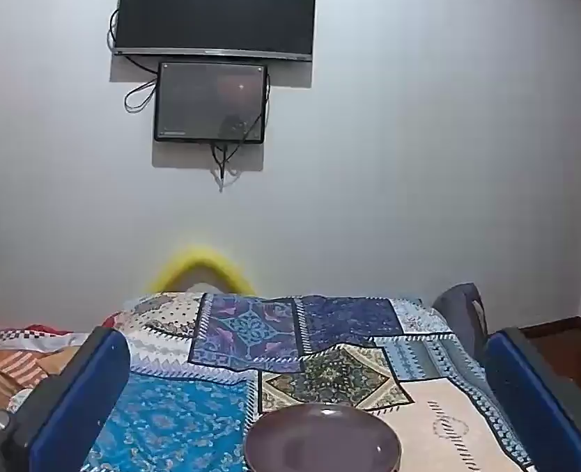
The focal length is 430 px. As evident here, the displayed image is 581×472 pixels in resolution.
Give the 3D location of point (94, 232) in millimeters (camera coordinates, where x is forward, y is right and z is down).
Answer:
(1522, -751, -4)

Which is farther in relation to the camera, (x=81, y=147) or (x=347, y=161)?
(x=347, y=161)

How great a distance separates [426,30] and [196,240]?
127.5cm

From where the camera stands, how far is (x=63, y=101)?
1399mm

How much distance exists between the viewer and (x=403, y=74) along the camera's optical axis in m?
1.607

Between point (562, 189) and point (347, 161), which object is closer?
point (347, 161)

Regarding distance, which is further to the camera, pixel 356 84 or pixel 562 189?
pixel 562 189

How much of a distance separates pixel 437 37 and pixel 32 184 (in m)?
1.750

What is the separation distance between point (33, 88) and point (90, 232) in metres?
0.611

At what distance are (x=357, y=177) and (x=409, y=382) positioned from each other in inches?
42.69

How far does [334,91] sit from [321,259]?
2.173ft

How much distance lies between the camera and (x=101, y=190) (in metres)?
1.497

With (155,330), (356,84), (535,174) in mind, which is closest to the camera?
(155,330)

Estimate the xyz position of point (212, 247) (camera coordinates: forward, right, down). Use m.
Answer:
(1.621, -0.296, 0.045)

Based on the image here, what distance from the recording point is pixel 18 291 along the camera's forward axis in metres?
1.503

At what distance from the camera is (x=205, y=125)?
1.443m

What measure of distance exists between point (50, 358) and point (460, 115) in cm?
172.8

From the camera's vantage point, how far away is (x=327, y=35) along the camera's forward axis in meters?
1.522

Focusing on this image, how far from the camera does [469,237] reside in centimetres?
182.1

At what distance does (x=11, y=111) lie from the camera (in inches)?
53.51

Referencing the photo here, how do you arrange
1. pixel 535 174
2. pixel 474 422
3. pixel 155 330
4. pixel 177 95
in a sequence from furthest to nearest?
pixel 535 174 > pixel 177 95 > pixel 155 330 > pixel 474 422

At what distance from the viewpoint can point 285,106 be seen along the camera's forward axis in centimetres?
155.8

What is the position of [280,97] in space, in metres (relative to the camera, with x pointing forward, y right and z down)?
(1.546, -0.040, -0.518)
